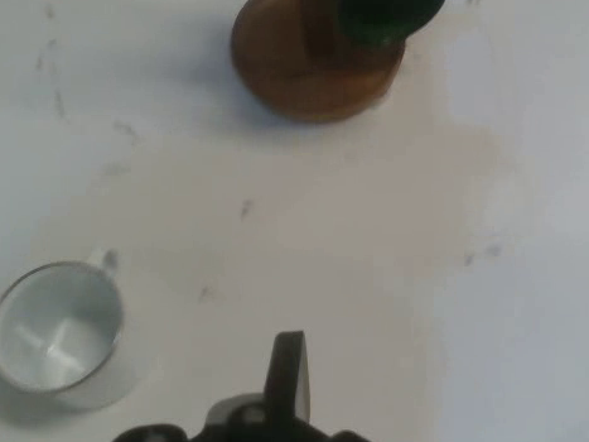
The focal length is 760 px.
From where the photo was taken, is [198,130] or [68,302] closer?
[68,302]

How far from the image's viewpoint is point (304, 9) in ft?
1.925

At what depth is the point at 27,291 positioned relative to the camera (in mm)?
524

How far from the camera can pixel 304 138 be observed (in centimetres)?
63.0

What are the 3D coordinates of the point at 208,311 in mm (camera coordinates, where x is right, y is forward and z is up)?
(-64, 579, -68)

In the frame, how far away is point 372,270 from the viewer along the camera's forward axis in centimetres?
57.8

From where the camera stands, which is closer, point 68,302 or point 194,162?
point 68,302

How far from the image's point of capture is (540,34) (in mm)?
649

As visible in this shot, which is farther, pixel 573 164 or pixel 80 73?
pixel 80 73

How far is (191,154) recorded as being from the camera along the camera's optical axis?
63.5cm

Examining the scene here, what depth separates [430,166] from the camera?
0.609 meters

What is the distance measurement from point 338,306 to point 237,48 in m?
0.236

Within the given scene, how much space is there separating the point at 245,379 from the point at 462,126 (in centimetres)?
26.7

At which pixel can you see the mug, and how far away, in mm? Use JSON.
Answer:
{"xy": [56, 330], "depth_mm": 575}

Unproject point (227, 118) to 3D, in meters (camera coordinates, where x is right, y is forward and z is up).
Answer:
(-0.056, 0.645, 0.087)

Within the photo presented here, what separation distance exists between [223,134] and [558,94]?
0.918ft

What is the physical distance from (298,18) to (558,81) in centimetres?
22.5

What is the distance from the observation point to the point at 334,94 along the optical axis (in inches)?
24.61
